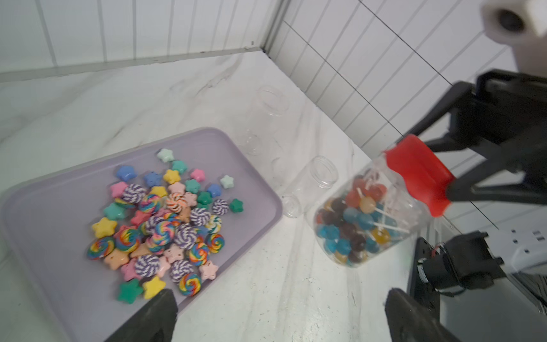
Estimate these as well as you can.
**What is the distance between the lavender tray at column 46, row 217 and the red lid at column 419, row 175, measured point to point? I need it in cm. A rough figure will do.**
38 centimeters.

**Seen from the camera, which is farther off, point column 56, row 158 or the lavender tray at column 46, row 217?**
Point column 56, row 158.

**Would you say point column 188, row 104 is behind point column 337, row 326, depth-wise, from the camera's view? Answer yes or no.**
Yes.

**What's the depth to point column 361, row 117? I need it in cm. A rough figure will do.**
73 centimeters.

**Is the red lid at column 419, row 175 at less than 8.5 centimeters from the camera? Answer yes or no.**
No.

**Distance from camera to point column 85, row 250: does it exceed 40 centimeters? Answer yes or no.**
No.

**How far do you reckon point column 85, row 250 is from point column 188, row 104? I need it in cm. A rough figure will do.**
30 centimeters.

